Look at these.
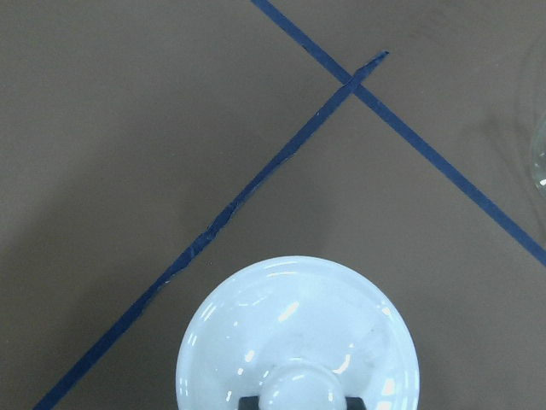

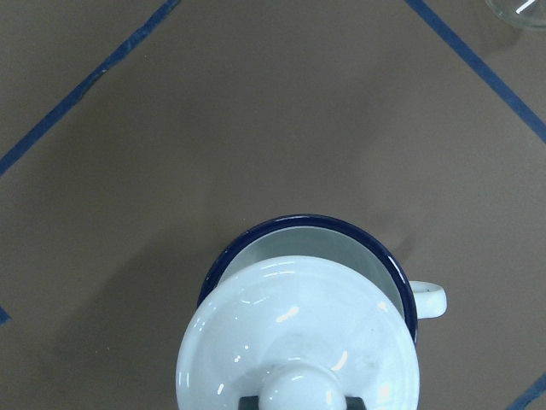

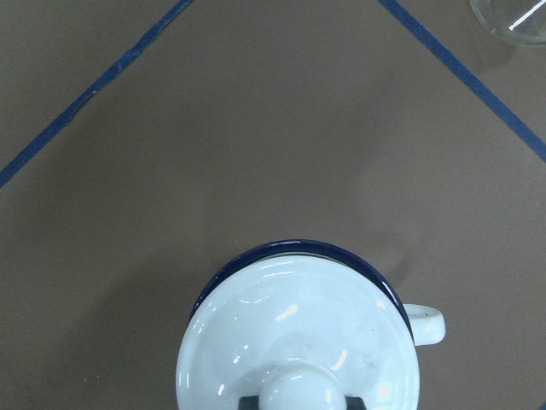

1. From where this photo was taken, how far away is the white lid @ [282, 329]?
approximately 15.4cm
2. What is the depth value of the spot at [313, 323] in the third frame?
approximately 15.5cm
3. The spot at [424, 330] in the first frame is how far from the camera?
approximately 29.5cm
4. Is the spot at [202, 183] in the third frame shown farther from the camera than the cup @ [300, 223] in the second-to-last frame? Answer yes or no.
yes
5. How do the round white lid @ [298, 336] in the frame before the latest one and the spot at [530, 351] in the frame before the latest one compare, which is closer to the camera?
the round white lid @ [298, 336] in the frame before the latest one
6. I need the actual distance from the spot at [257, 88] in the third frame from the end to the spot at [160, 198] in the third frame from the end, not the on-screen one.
approximately 11.3cm
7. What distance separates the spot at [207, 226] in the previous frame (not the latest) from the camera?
approximately 30.2cm
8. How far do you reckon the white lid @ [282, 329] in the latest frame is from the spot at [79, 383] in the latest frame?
approximately 21.9cm
